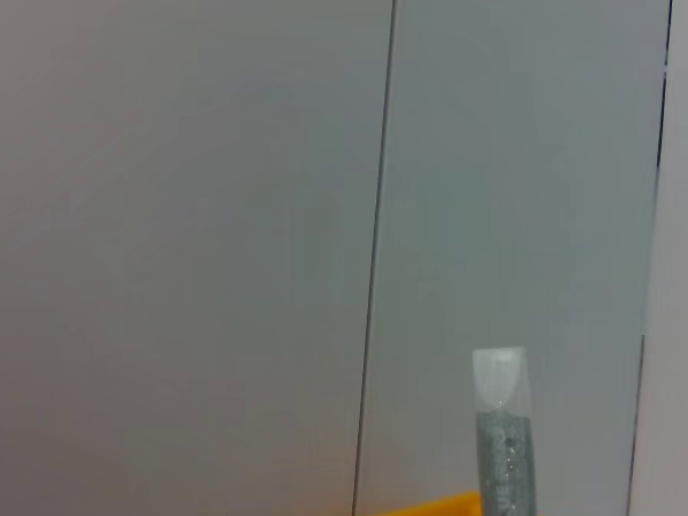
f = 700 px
Query: I want to know how far pixel x=173, y=263 is from the camera.
Result: About 34.0 cm
Query: I want to know how far pixel x=167, y=194 is from the camera.
Result: About 33.6 cm
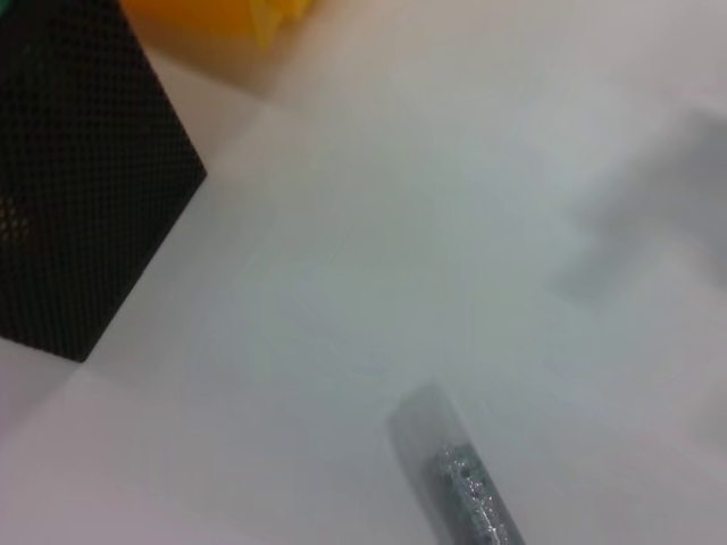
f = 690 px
Query: I want to know how far pixel x=585, y=84 is from the camera.
Result: About 23.5 cm
Query: I want to know how far pixel x=707, y=196 is from the camera.
Result: About 22.5 cm
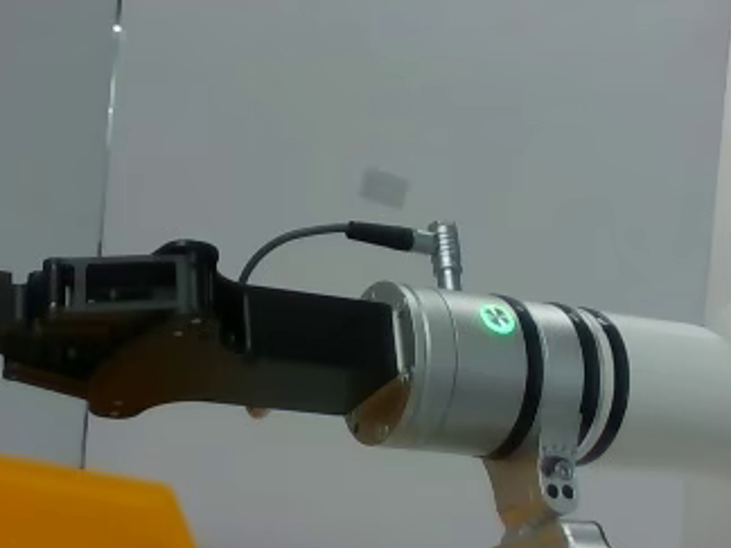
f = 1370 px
Query: I want to know how far pixel x=580, y=393 is from the camera.
Result: About 50.0 cm
Query: I want to know how far pixel x=614, y=296 is from the camera.
Result: About 88.8 cm
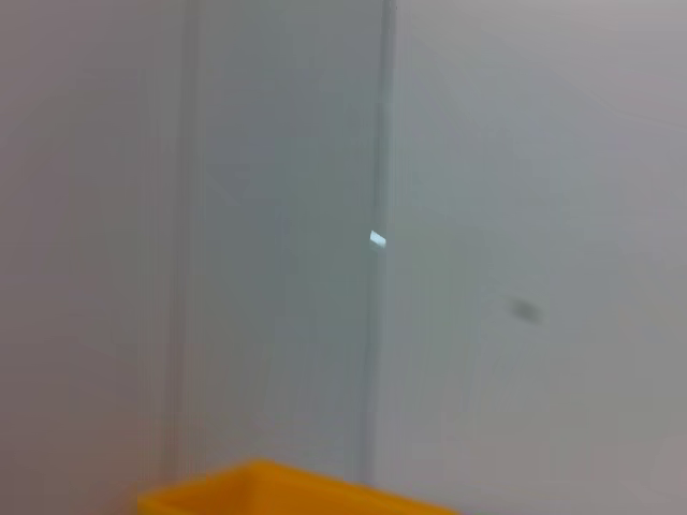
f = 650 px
Query: I want to know how far pixel x=268, y=428 is from the camera.
Result: About 65.8 cm
Query: I want to know how far pixel x=55, y=381 is from the camera.
Result: About 42.8 cm
